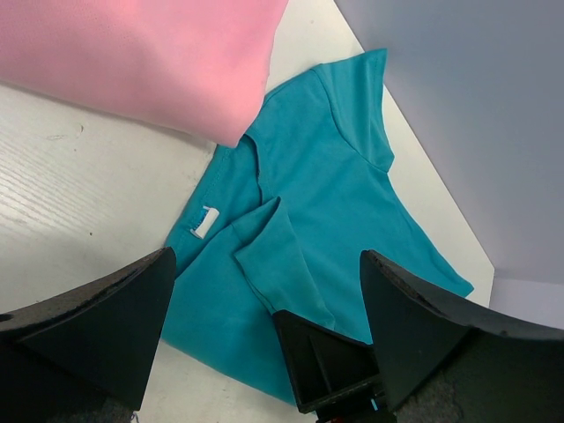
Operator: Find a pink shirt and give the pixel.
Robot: (132, 53)
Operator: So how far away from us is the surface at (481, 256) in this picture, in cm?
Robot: 78.9
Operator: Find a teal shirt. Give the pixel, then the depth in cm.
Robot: (352, 194), 42.9 cm
